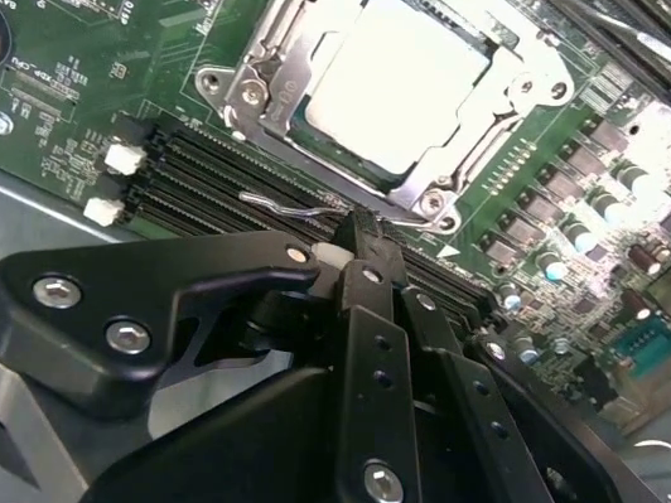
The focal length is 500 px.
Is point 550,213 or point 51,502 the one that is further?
point 550,213

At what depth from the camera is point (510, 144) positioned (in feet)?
0.555

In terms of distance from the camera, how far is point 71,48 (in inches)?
5.84

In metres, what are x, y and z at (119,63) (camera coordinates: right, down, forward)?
(-0.065, -0.057, 0.151)

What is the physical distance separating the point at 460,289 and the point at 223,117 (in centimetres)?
10.8

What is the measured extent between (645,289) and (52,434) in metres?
0.215

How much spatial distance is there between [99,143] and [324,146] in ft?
0.243

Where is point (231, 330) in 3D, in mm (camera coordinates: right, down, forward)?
(-22, 17, 105)

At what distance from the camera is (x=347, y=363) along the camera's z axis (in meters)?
0.082

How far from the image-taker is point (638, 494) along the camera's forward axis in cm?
8.6

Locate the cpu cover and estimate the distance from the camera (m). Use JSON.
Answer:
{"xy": [269, 64], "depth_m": 0.148}

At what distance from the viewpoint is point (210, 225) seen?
0.584 ft

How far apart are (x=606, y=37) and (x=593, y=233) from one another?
0.066 m

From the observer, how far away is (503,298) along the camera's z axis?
194 mm

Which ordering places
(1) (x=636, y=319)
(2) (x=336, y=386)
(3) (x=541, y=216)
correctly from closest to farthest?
(2) (x=336, y=386) → (3) (x=541, y=216) → (1) (x=636, y=319)

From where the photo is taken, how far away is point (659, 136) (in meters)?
0.170

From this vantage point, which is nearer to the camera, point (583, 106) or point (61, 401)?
point (61, 401)

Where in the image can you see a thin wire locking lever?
(285, 211)

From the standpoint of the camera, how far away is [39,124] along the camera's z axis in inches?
6.28
